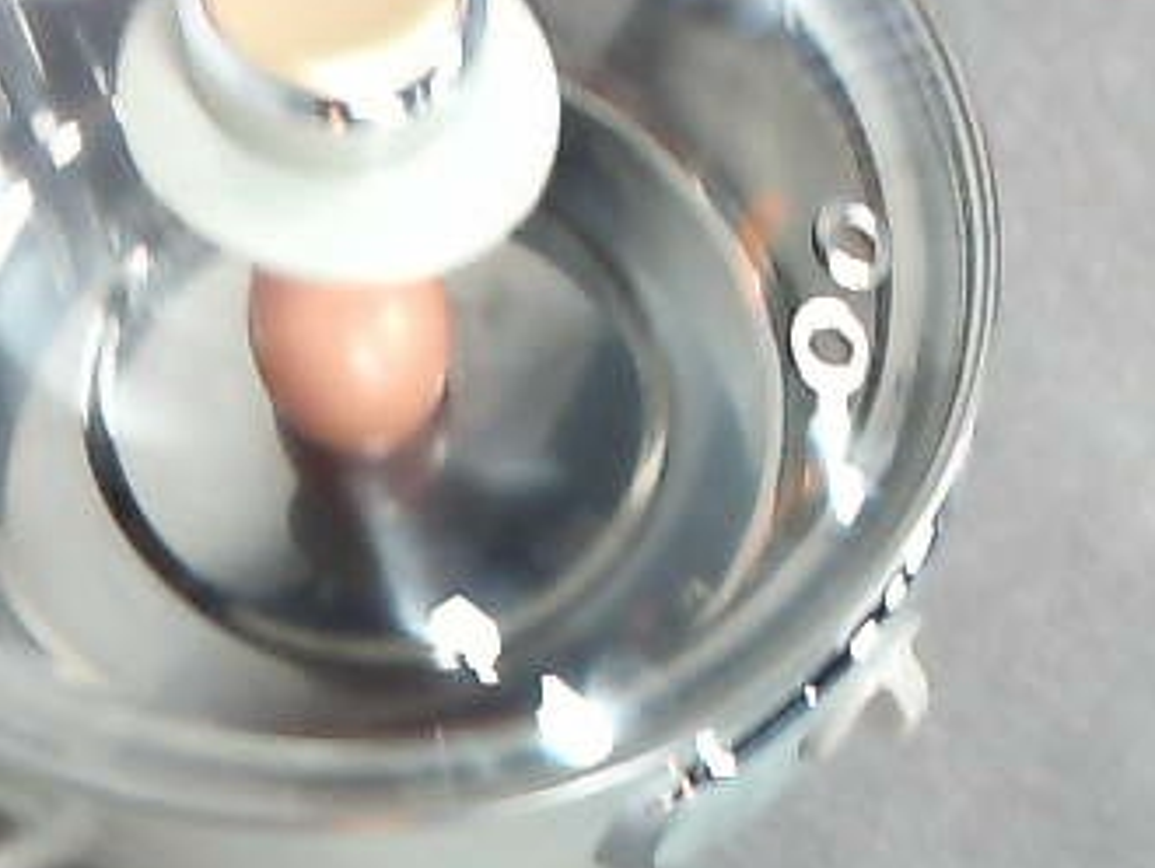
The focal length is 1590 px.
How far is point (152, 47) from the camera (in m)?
0.25
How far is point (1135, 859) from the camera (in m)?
0.43
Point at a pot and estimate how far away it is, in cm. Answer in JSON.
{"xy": [134, 820], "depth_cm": 26.1}
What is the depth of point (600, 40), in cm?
37.3
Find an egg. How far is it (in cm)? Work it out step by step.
Location: (348, 365)
Edges: (256, 362), (448, 373)
Size in pixels = sqrt((448 - 256)^2 + (373 - 362)^2) = 192 px
True size: about 4.2 cm
Depth = focal length * true size / size in pixels = 1590 * 4.2 / 192 = 34.8 cm
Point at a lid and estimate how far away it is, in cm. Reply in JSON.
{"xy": [659, 208], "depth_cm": 39.6}
